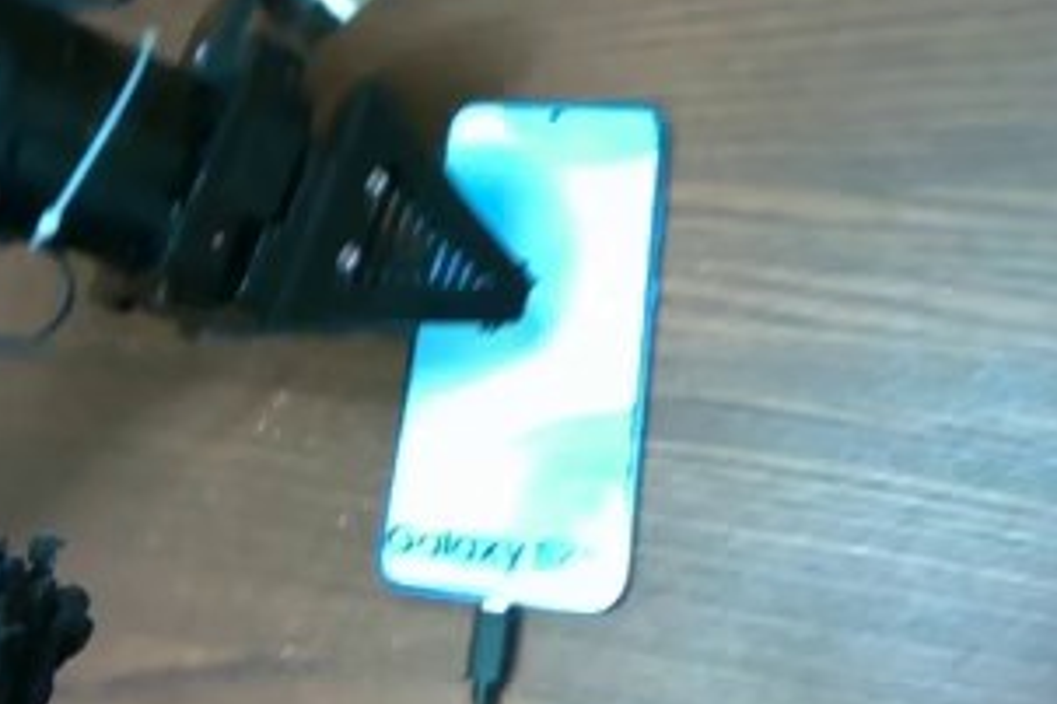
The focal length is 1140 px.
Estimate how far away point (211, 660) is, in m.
0.355
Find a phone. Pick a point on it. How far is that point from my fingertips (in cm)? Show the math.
Where the fingertips would meet: pixel (603, 605), depth ≈ 9.5 cm
Phone: pixel (512, 523), depth ≈ 33.8 cm
Ahead = object depth - fingertip depth = 33.8 - 9.5 = 24.3 cm
Right of the fingertips ≈ -2.7 cm
Down from the fingertips ≈ 6.5 cm
Distance = √(ahead² + right² + down²) = √(24.3² + (-2.7)² + 6.5²) = 25.3 cm
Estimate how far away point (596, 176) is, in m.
0.372
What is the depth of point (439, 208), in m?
0.311
